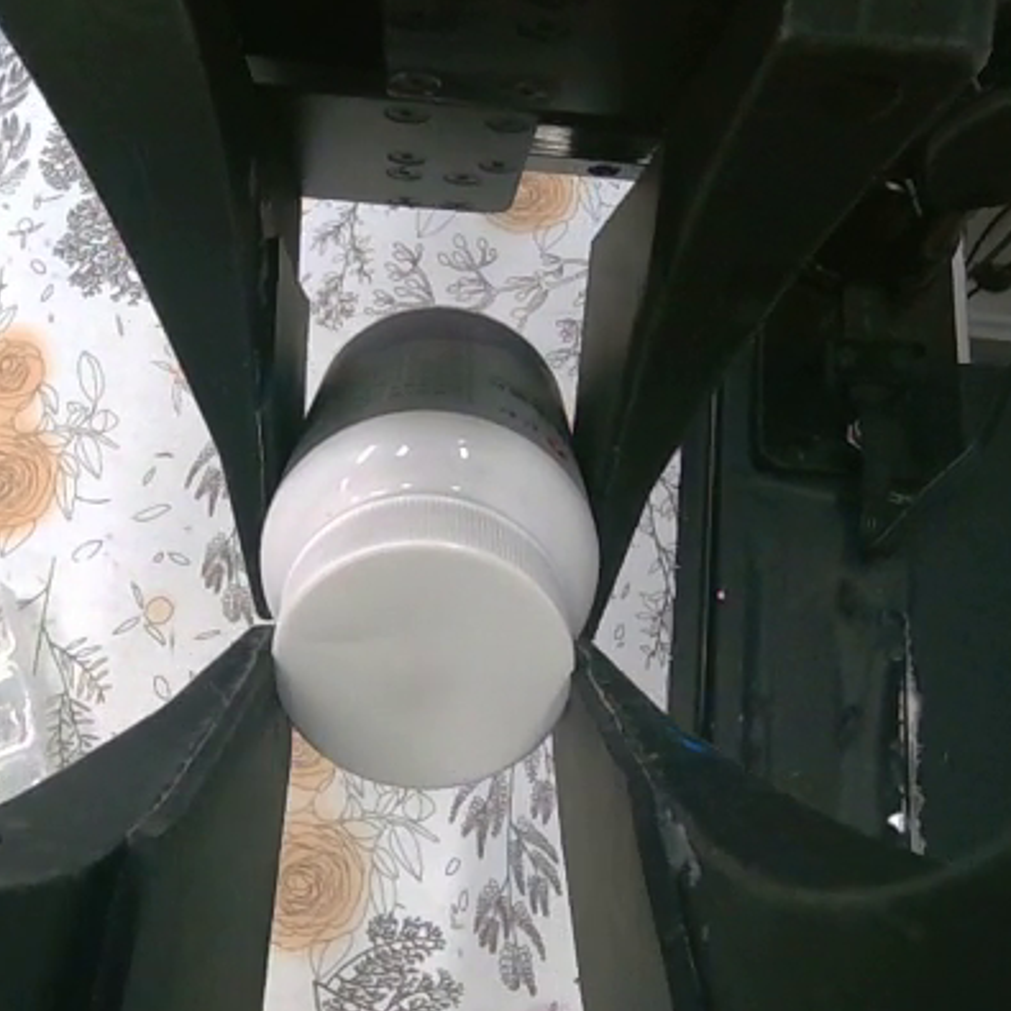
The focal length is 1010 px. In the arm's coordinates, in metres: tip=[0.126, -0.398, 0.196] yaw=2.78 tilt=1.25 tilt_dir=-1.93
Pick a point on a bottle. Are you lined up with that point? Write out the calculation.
Bottle: pixel (426, 605)
Going straight down, the gripper lands at: (426, 657)
Gap right in the picture ≈ 0.000 m
Gap up in the picture ≈ -0.001 m
Picture right, in the arm's axes = (cos(yaw), sin(yaw)) = (cos(2.78), sin(2.78)) = (-0.935, 0.354)
Picture up, in the arm's axes = (-sin(yaw), cos(yaw)) = (-0.354, -0.935)
Move = gap right · picture right + gap up · picture up = 0.000 · (-0.935, 0.354) + (-0.001) · (-0.354, -0.935) = (0.000, 0.001) m
New position = tip + move = (0.126, -0.398) + (0.000, 0.001) = (0.126, -0.397) m
Distance to move = √(0.000² + 0.001²) = 0.001 m
Lined up (within 0.02 m)? 0.001 < 0.02, so yes
